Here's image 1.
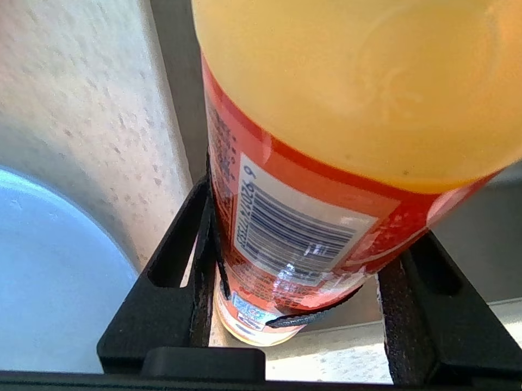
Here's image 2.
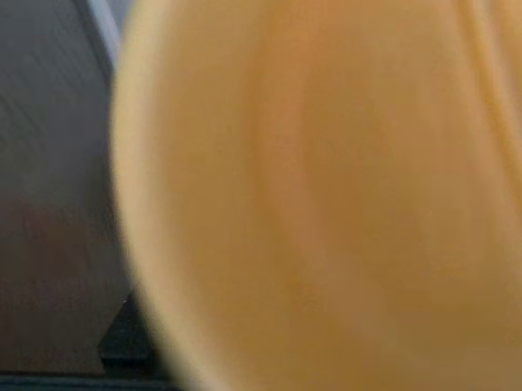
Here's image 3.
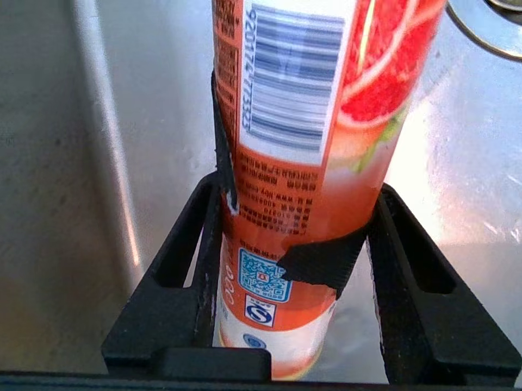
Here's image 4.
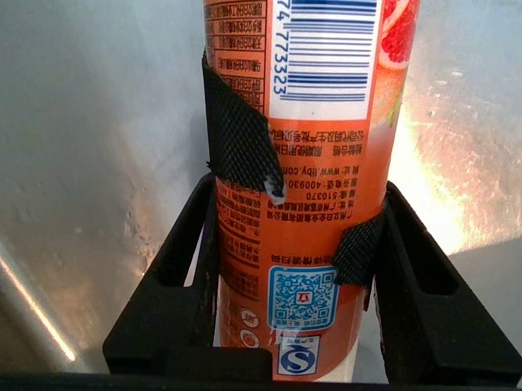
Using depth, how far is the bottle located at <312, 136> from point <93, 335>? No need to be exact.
about 6 in
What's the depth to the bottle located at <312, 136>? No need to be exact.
about 3 in
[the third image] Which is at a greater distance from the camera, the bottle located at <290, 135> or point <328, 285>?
point <328, 285>
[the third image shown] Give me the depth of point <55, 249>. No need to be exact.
about 8 in
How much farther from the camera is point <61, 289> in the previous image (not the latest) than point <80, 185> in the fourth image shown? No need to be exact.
2 in
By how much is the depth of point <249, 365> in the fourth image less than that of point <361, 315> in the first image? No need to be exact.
8 in
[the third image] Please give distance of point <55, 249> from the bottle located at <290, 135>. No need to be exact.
about 7 in
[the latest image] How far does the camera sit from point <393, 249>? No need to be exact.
about 4 in
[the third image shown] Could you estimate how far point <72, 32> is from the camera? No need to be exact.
about 8 in
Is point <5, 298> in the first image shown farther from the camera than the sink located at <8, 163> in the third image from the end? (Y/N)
Y
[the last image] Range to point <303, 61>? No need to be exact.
about 3 in
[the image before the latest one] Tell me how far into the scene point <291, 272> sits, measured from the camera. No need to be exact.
about 4 in
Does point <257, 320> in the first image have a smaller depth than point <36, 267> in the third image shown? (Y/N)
Y
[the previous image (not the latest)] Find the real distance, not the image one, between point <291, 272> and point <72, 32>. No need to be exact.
about 8 in
